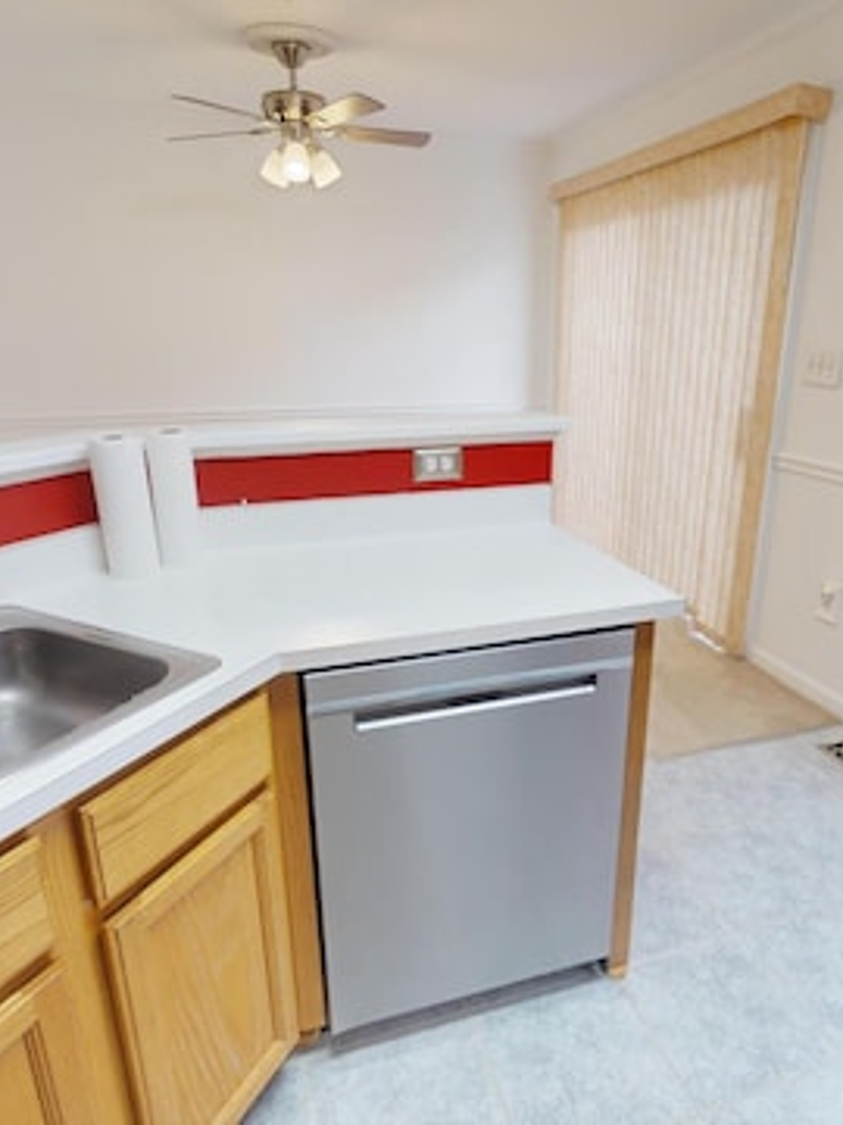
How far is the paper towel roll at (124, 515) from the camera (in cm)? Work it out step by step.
Opposite edges: (113, 434), (133, 577)
Real size ≈ 27.4 cm
Size in pixels = √((133 - 113)² + (577 - 434)²) = 144 px
Focal length ≈ 730 px
Distance = focal length × real size / size in pixels = 730 × 27.4 / 144 = 138.9 cm
